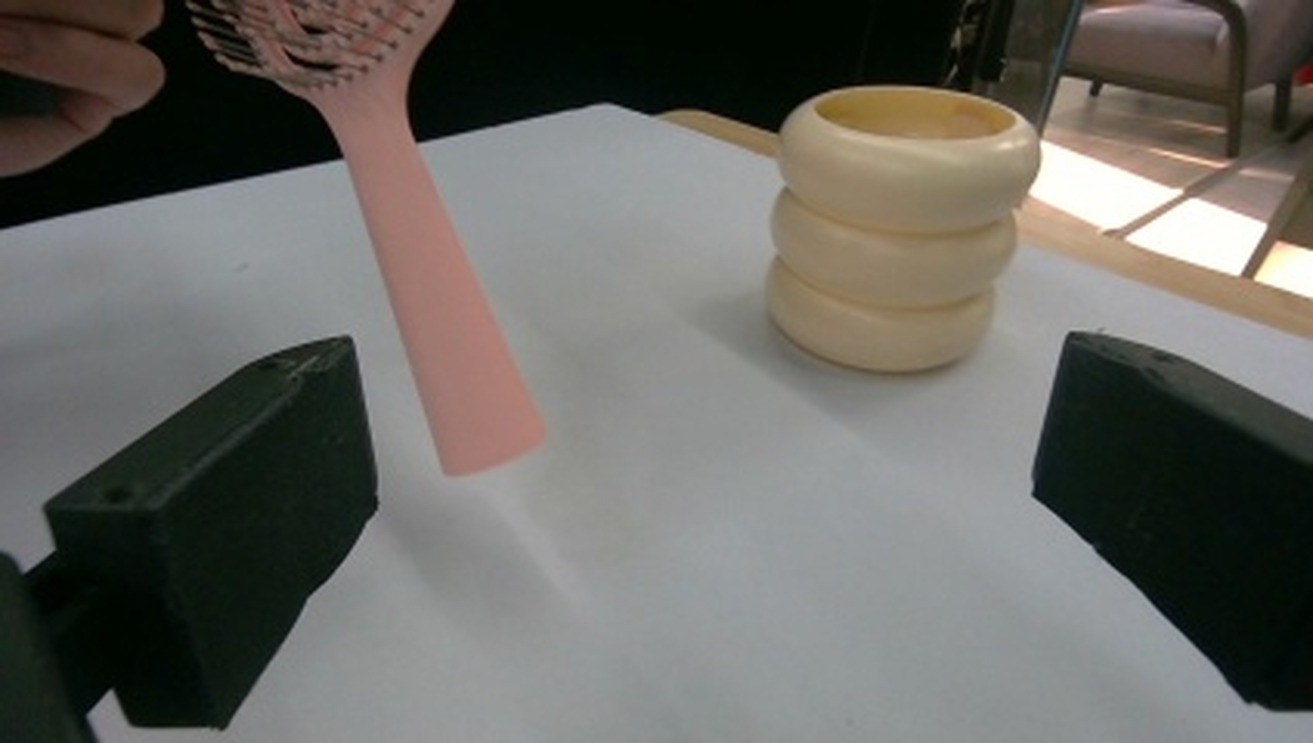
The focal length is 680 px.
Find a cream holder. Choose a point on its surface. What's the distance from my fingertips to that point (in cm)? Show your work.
Where the fingertips would meet: pixel (708, 410), depth ~ 11.2 cm
Cream holder: pixel (908, 162), depth ~ 23.7 cm
Ahead = object depth - fingertip depth = 23.7 - 11.2 = 12.5 cm
Right of the fingertips ~ 8.1 cm
Down from the fingertips ~ -8.0 cm
Total distance = sqrt(ahead**2 + right**2 + down**2) = sqrt(12.5**2 + 8.1**2 + (-8.0)**2) = 16.9 cm
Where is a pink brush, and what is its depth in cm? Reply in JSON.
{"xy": [335, 47], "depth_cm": 16.9}
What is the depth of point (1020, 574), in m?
0.209
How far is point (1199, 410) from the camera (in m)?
0.069
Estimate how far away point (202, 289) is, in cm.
35.9
